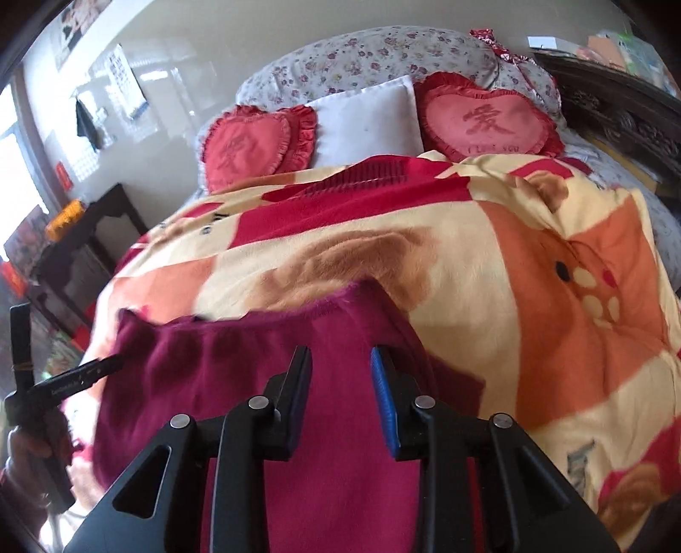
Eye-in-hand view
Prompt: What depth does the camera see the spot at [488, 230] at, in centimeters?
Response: The spot at [488, 230] sits about 21.2 centimeters away.

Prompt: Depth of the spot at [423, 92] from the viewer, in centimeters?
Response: Looks like 56.6 centimeters.

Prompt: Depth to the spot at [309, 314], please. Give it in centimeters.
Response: Approximately 18.8 centimeters.

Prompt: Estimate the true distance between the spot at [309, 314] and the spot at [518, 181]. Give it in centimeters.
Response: It comes to 33.4 centimeters.

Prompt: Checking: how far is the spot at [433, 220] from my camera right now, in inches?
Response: I'd estimate 9.3 inches.

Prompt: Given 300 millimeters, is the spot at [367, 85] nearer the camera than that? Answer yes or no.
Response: no

